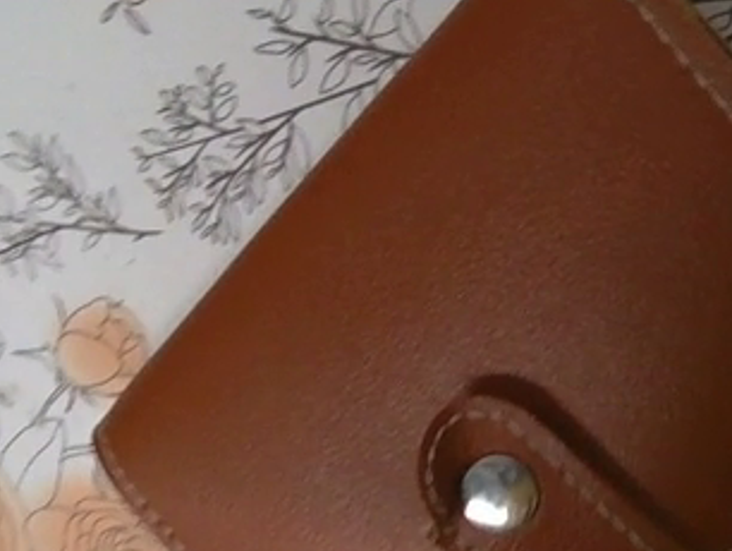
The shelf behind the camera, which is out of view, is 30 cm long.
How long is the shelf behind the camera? 30 cm
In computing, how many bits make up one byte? Eight bits
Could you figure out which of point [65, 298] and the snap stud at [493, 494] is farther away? point [65, 298]
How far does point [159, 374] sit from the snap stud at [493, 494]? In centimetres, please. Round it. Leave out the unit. 5
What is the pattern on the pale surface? It has dark line drawings of leafy twigs and some peach-coloured flowers.
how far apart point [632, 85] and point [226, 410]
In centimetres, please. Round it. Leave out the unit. 7
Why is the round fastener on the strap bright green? It isn't green; it's shiny silver.
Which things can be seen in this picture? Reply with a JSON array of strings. ["brown leather case with a strap", "round metal stud", "pale floral-patterned surface"]
